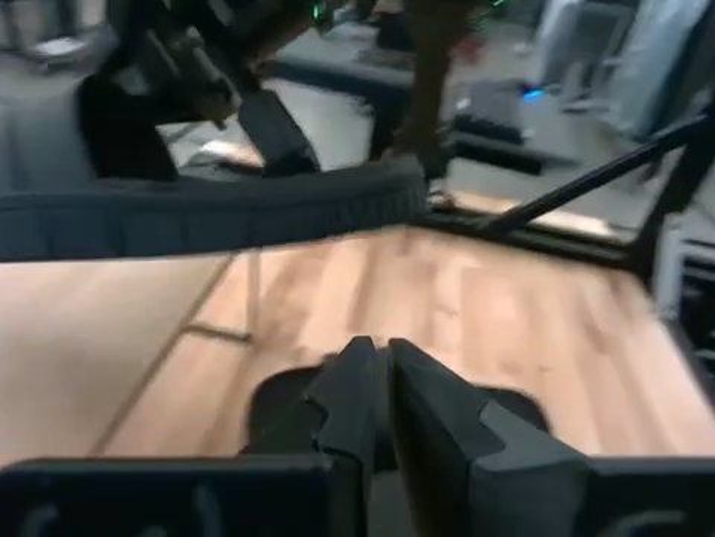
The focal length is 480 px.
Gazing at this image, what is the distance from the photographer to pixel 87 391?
17.41 inches

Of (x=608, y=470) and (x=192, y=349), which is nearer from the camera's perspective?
(x=608, y=470)

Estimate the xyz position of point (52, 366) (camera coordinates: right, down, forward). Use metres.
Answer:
(-0.301, 0.096, 0.461)

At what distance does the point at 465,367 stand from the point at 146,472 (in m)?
0.567

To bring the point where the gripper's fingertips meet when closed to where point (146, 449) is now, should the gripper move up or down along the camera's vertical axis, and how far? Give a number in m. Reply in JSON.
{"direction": "down", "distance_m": 0.134}

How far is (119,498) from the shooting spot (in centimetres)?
3.3

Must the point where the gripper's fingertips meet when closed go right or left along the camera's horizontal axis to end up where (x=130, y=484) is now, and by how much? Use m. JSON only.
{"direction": "left", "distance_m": 0.021}

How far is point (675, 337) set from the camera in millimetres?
714

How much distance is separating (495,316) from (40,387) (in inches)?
21.52

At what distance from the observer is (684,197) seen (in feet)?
2.222

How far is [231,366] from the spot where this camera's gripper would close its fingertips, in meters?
0.430

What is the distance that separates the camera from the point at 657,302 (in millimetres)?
735

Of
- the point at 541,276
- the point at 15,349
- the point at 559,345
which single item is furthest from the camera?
the point at 541,276

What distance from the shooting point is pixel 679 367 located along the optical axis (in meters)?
0.655

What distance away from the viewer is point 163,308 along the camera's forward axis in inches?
22.46

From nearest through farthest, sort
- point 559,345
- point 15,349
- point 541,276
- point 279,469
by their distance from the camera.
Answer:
point 279,469 < point 15,349 < point 559,345 < point 541,276

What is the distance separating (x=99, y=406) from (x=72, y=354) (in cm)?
8.3

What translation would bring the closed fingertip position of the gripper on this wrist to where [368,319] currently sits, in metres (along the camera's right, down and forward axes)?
(0.008, 0.046, 0.513)

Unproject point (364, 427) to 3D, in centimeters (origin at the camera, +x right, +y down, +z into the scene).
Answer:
(0.1, 2.1, 6.4)

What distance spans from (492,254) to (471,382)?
1.172 feet

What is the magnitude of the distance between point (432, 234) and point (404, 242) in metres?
0.078

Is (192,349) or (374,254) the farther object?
(374,254)

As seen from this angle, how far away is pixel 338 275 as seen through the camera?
705 mm

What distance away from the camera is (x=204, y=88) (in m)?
0.228

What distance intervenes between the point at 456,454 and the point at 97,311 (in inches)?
22.64

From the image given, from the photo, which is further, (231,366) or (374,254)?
(374,254)

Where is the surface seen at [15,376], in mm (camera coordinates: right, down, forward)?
(-324, 102, 440)
